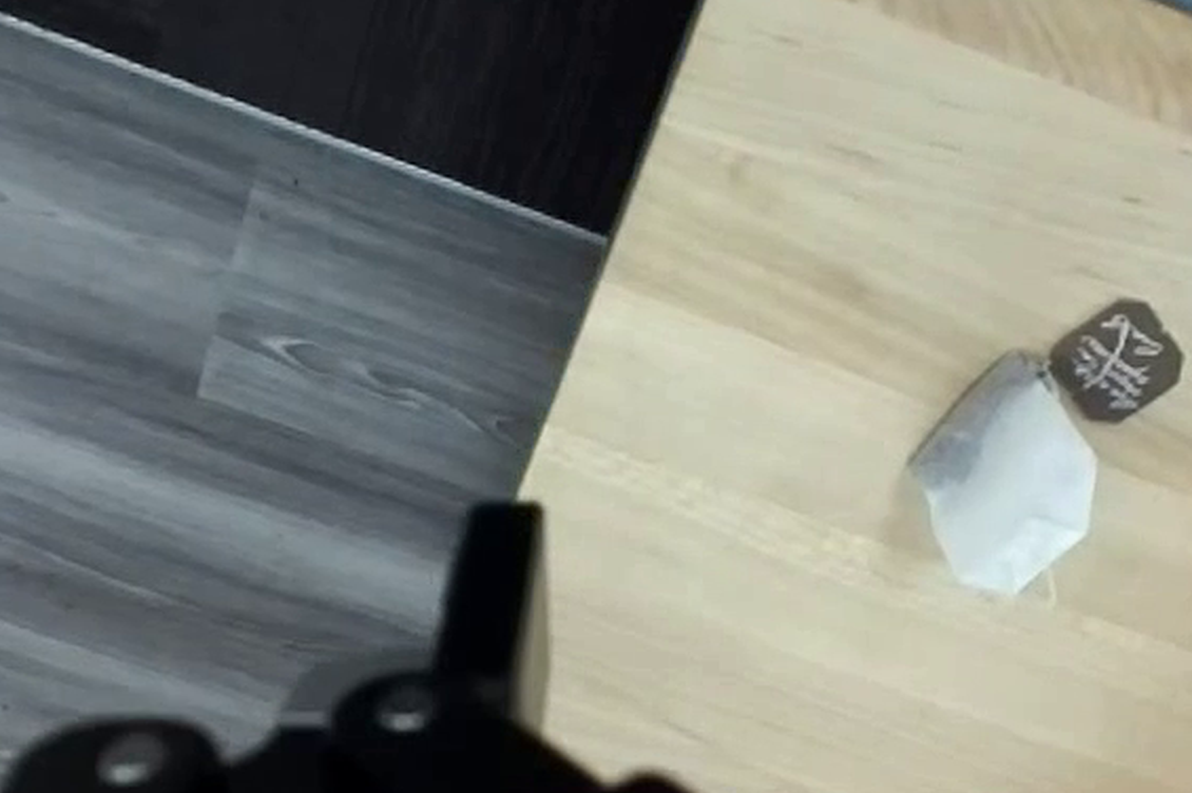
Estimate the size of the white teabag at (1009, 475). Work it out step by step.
Real size: about 4.3 cm
Opposite edges: (938, 537), (1072, 421)
Size in pixels = sqrt((1072 - 938)^2 + (537 - 421)^2) = 177 px
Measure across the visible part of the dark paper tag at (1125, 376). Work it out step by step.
Real size: about 2.7 cm
Opposite edges: (1089, 323), (1146, 407)
Size in pixels = sqrt((1146 - 1089)^2 + (407 - 323)^2) = 102 px
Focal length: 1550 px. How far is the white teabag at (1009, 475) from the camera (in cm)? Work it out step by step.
Depth = focal length * real size / size in pixels = 1550 * 4.3 / 177 = 37.7 cm
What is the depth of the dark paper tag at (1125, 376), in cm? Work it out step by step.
Depth = focal length * real size / size in pixels = 1550 * 2.7 / 102 = 41.0 cm
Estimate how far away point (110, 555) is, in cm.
142.9
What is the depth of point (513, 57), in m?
1.213
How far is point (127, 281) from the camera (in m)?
1.314
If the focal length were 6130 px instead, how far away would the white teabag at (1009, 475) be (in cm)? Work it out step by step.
Depth = focal length * real size / size in pixels = 6130 * 4.3 / 177 = 148.9 cm
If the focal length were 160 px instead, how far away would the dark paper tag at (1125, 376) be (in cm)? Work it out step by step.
Depth = focal length * real size / size in pixels = 160 * 2.7 / 102 = 4.2 cm
